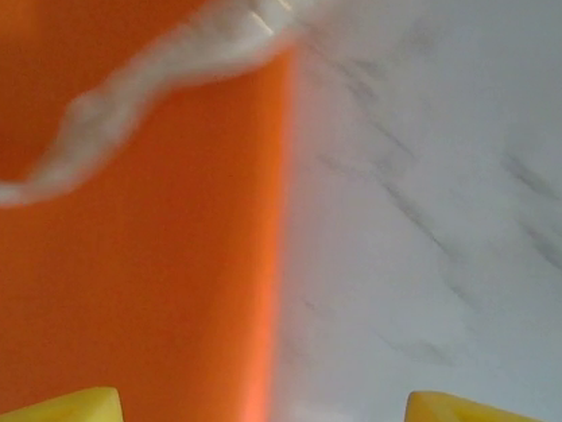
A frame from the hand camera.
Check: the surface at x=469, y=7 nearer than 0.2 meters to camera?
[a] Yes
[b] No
a
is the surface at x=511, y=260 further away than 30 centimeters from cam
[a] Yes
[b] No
b
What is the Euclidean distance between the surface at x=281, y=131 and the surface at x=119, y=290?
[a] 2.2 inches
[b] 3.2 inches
b
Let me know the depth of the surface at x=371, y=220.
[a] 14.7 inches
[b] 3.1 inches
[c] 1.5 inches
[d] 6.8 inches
d
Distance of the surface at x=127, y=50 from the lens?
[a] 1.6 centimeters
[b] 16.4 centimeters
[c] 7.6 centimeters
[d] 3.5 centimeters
b
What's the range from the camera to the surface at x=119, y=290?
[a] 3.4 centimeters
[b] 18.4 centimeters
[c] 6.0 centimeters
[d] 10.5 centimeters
b
